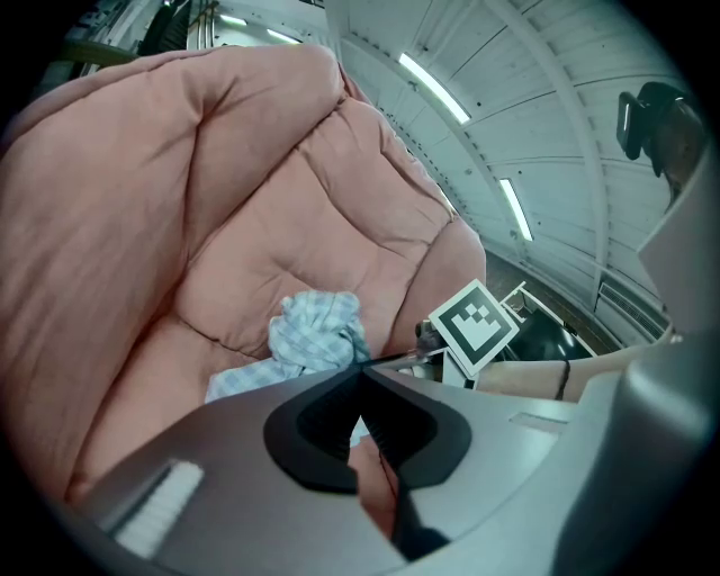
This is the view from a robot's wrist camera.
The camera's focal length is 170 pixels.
Where along the depth axis is the cloth at (321, 332), counting from the camera? I need it in inches. Tell me briefly. Answer: The camera sees the cloth at (321, 332) at a depth of 6.5 inches.
Which is nearer to us in this shot, pixel (383, 219) or pixel (464, 298)? Tell me briefly. Answer: Comparing pixel (383, 219) and pixel (464, 298), the smaller distance from the camera belongs to pixel (464, 298).
Roughly how far is pixel (383, 219) from pixel (464, 298) in the actual scene? I need it in inches. Tell me briefly. Answer: A straight line from pixel (383, 219) to pixel (464, 298) would be 9.4 inches long.
What's the length of the vector from the cloth at (321, 332) to pixel (461, 331)? I need it in inches. Tell me briefly. Answer: The distance from the cloth at (321, 332) to pixel (461, 331) is 5.1 inches.
depth of pixel (213, 199)
I need it in inches. Tell me briefly. Answer: Seen from the camera, pixel (213, 199) lies at a depth of 5.9 inches.
how far away is pixel (305, 357) from the camera in this shot
I need it in inches. Tell me briefly. Answer: In camera coordinates, pixel (305, 357) has a depth of 6.1 inches.
Depth reading at pixel (461, 331)? I need it in inches. Tell me briefly. Answer: The range from the camera to pixel (461, 331) is 5.0 inches.
How far away from the viewer does pixel (465, 150) sit? I need it in inches. Tell me briefly. Answer: The range from the camera to pixel (465, 150) is 91.1 inches.
